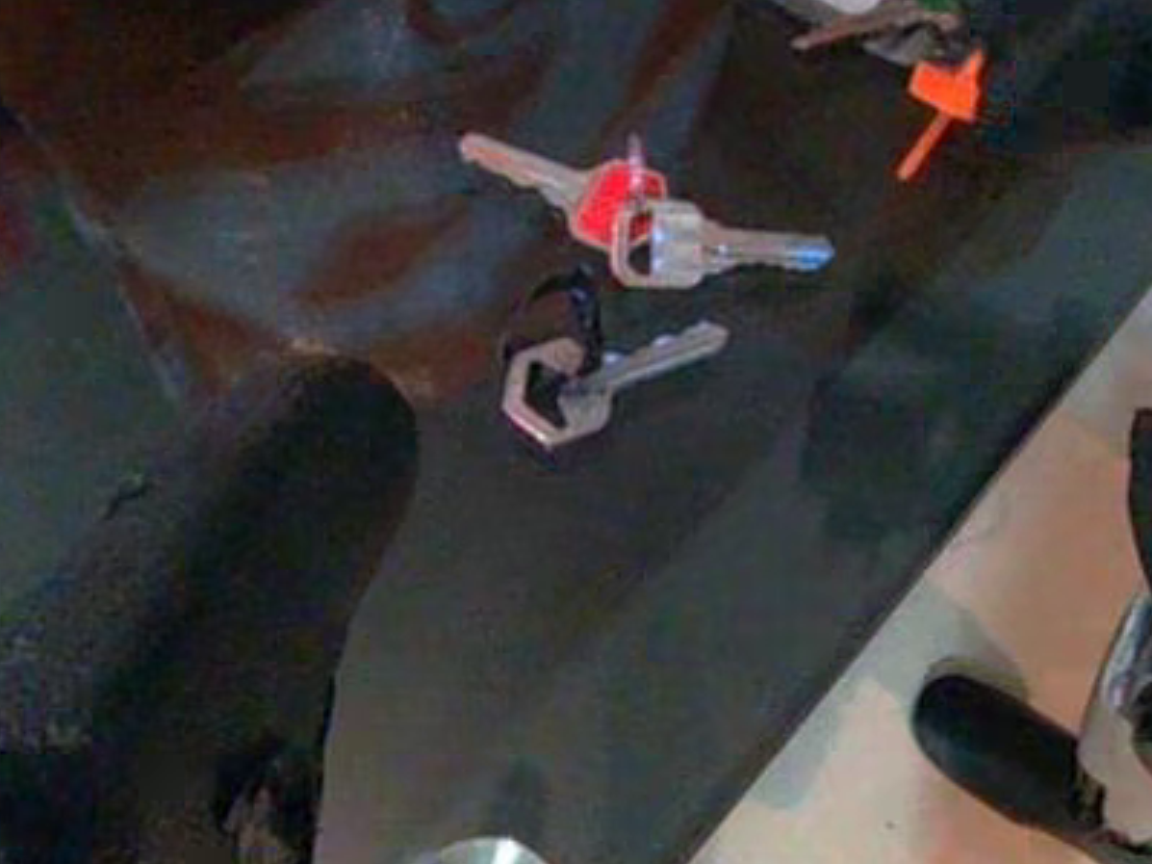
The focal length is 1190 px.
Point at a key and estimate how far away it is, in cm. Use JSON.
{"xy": [668, 249], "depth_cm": 25.1}
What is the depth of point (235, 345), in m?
0.245
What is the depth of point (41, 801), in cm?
5.7
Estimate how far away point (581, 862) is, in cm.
20.1
